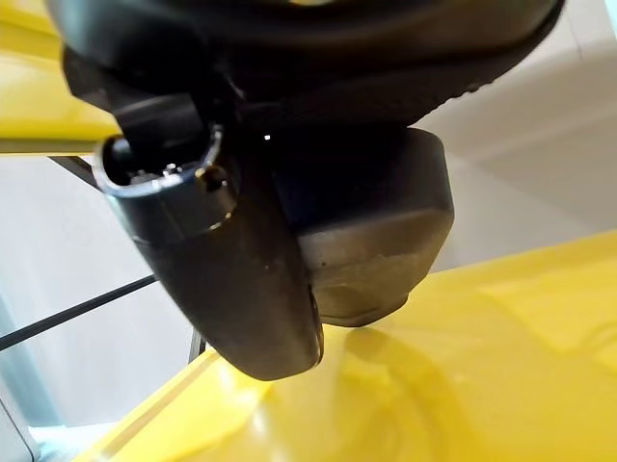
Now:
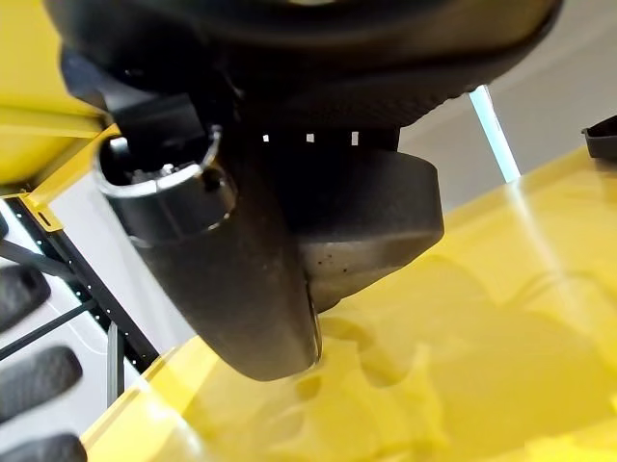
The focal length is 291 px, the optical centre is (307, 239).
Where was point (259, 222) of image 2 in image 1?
on the gripper
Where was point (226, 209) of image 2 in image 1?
on the gripper
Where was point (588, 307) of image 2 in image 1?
out of view
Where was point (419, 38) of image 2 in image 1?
on the gripper
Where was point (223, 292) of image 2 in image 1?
on the gripper
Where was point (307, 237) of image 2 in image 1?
moved
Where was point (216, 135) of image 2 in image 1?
on the gripper
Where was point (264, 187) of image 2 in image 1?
on the gripper
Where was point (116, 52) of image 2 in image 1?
on the gripper
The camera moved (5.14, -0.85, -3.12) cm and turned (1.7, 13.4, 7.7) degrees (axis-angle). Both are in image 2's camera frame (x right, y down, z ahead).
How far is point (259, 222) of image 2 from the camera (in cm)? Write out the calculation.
In image 1: it moves with the camera, so can't triangulate
Estimated depth ≈ 6.9 cm
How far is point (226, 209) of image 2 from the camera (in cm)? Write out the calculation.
In image 1: it moves with the camera, so can't triangulate
Estimated depth ≈ 6.2 cm
